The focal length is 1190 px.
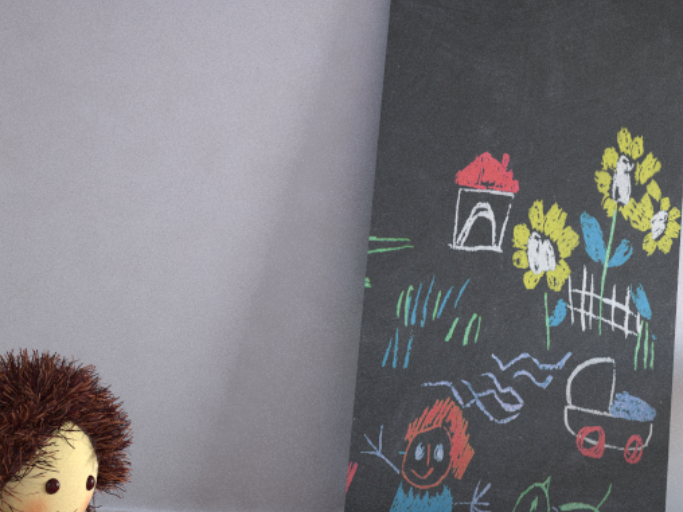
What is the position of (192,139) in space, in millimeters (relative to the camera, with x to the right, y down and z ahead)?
(-436, -348, 3586)

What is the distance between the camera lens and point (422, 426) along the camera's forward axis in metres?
3.46

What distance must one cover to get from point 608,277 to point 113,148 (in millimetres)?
1517

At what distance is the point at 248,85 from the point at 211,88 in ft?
0.35

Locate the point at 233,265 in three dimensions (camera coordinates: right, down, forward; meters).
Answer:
(-0.32, 0.03, 3.60)

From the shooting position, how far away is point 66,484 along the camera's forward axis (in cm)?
105

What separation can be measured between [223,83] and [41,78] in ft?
1.70

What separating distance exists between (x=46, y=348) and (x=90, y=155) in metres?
0.58

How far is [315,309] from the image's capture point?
3.62 meters

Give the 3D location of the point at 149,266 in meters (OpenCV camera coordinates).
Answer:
(-0.56, 0.03, 3.58)

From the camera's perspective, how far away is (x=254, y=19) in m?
3.60

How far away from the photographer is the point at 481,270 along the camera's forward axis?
3510mm

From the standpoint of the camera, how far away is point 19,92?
11.6 feet

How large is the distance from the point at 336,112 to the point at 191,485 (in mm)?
1191

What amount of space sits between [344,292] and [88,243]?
0.76 metres

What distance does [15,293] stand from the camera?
355 cm

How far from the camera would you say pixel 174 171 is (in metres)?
3.58

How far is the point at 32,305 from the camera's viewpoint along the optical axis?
3.56 meters
